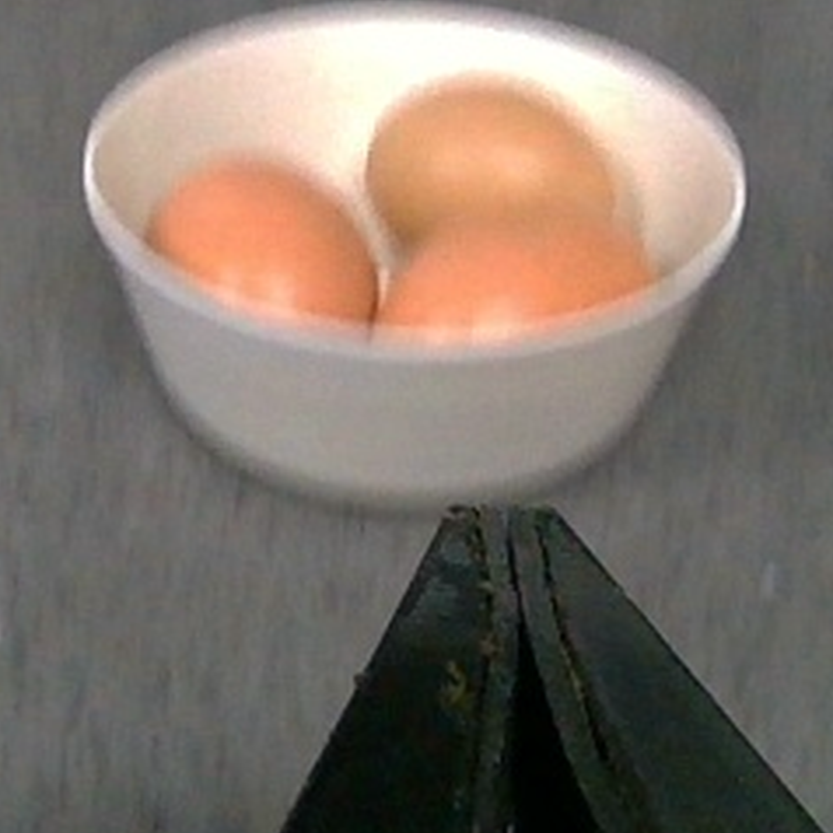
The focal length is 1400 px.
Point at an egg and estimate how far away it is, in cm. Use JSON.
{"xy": [257, 232], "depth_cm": 24.4}
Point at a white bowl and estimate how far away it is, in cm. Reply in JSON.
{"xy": [334, 411], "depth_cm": 22.5}
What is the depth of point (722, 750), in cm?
7.3
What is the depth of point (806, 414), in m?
0.269
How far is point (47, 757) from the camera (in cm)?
20.0
